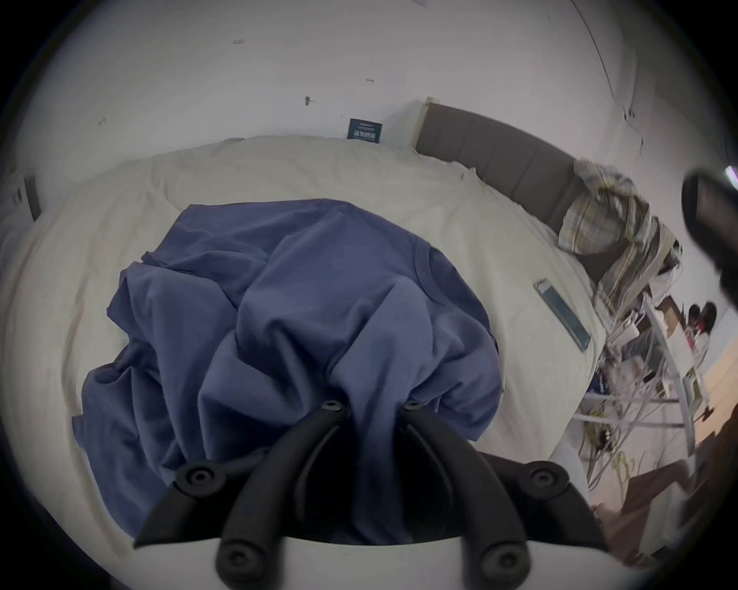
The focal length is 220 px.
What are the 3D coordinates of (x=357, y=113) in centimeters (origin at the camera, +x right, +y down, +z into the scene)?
(-5.6, -86.6, 80.8)

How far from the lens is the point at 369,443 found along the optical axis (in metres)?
0.081

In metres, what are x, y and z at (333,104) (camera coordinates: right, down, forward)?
(-0.160, -0.860, 0.731)

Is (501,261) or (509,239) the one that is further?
(509,239)

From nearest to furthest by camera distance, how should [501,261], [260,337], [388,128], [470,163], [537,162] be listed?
[260,337]
[501,261]
[537,162]
[470,163]
[388,128]

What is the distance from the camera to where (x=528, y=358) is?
21.9 cm

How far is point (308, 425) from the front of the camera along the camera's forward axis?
7.2 cm

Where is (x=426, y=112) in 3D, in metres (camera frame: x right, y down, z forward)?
(0.291, -0.943, 0.846)

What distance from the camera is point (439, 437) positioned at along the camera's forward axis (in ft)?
0.203

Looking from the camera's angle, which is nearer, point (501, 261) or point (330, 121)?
point (501, 261)

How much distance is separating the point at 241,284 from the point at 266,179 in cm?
28.2

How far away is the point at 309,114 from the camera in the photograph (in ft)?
2.378

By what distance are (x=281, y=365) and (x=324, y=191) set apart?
0.325 m

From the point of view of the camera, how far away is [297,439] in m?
0.062

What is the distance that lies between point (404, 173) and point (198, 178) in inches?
19.86

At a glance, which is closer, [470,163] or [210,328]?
[210,328]

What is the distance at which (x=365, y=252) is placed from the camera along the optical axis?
235 millimetres

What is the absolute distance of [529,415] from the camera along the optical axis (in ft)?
0.545

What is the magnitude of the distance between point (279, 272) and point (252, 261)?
0.036 m

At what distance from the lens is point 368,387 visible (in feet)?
0.316

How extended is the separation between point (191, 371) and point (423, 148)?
3.853 ft

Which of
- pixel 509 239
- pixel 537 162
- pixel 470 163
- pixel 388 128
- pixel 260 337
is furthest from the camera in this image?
pixel 388 128

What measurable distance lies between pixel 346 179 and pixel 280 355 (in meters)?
0.403
